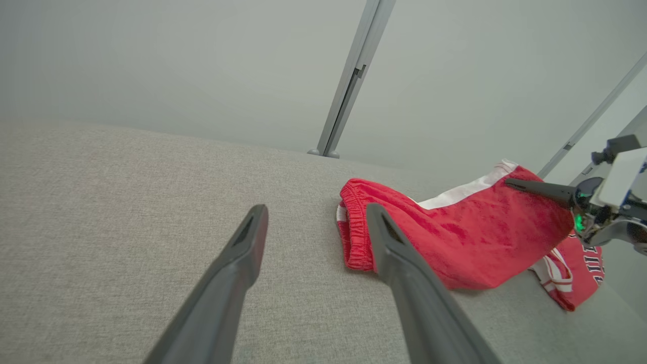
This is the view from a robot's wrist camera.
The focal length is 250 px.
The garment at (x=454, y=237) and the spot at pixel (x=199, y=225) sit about 28.7 centimetres from each other.
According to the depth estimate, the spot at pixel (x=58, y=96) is 51.2 centimetres from the camera.
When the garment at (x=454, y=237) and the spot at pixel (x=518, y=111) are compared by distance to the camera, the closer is the garment at (x=454, y=237).
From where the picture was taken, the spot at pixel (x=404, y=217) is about 27.1 centimetres away.
